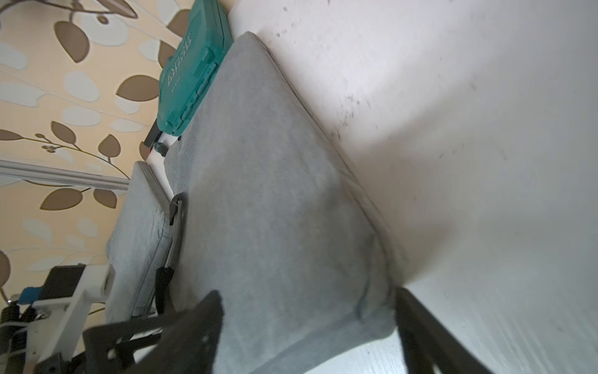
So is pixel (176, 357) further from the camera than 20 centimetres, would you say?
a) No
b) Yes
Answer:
a) No
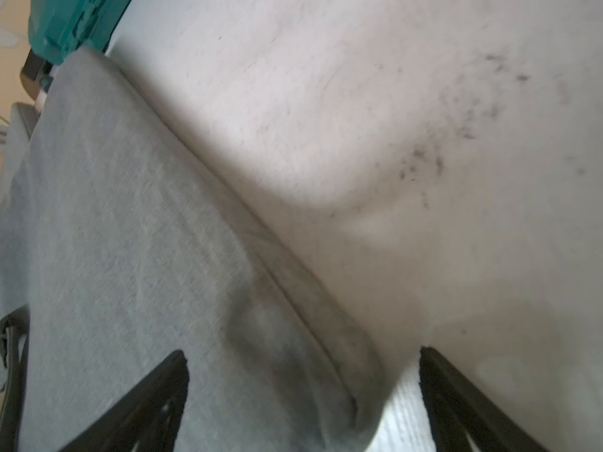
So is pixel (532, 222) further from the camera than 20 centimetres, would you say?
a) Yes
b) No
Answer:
b) No
